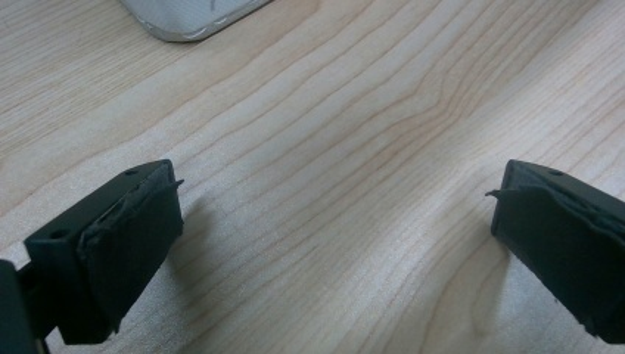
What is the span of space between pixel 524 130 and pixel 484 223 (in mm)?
47

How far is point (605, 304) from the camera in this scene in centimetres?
6.2

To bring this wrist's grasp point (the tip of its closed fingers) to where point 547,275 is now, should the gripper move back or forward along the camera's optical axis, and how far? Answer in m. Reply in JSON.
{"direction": "back", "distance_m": 0.035}

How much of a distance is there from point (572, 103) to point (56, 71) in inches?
9.12

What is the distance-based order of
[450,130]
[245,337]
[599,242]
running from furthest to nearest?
[450,130], [245,337], [599,242]

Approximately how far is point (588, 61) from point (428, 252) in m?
0.125

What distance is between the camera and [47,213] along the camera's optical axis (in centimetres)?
12.2

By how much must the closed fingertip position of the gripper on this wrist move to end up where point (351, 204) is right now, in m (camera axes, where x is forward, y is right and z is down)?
(0.012, 0.005, 0.008)

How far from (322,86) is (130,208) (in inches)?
3.81

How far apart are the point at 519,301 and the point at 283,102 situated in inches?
4.64

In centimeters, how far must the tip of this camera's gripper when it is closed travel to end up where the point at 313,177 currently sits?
1.8

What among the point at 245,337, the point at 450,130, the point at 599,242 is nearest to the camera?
the point at 599,242

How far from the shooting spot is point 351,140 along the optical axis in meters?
0.133

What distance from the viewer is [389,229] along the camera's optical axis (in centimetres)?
12.0

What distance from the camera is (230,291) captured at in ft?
0.366

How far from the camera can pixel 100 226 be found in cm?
6.1

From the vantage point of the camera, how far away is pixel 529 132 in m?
0.135

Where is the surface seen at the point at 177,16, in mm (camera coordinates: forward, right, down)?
(147, -62, -74)

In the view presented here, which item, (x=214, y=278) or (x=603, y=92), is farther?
(x=603, y=92)

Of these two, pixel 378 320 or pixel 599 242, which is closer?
pixel 599 242

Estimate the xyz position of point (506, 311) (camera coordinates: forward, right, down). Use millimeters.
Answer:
(111, 68, 47)

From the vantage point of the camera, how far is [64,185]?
0.412ft

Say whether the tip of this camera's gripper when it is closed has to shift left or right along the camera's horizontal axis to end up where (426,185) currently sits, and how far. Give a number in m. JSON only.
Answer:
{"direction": "right", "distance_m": 0.035}

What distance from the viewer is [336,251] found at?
4.60 inches

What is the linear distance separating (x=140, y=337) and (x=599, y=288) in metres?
0.126

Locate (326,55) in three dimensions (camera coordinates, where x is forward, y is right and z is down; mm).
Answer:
(148, 6, -56)
